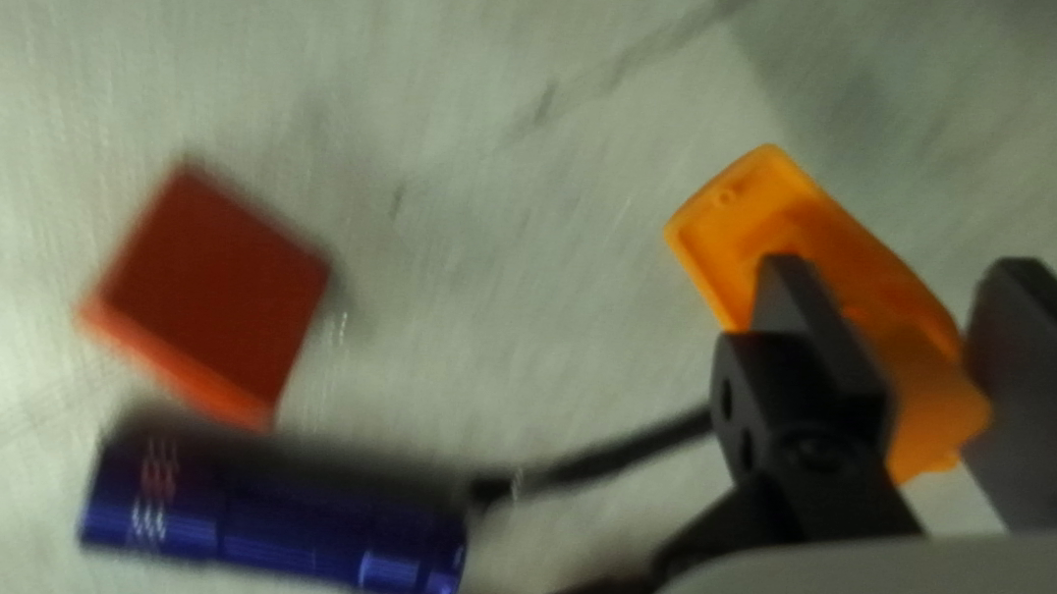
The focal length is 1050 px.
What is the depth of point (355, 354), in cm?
24.3
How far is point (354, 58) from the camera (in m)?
0.21
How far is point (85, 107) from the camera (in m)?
0.21
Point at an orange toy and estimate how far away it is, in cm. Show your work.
Pixel: (204, 298)
Edges: (128, 239), (295, 357)
Size in the image = √((295 − 128)² + (357 − 239)²) = 204 px
Actual size ≈ 4.0 cm
Distance = focal length × actual size ÷ size in the image = 1050 × 4.0 ÷ 204 = 20.6 cm
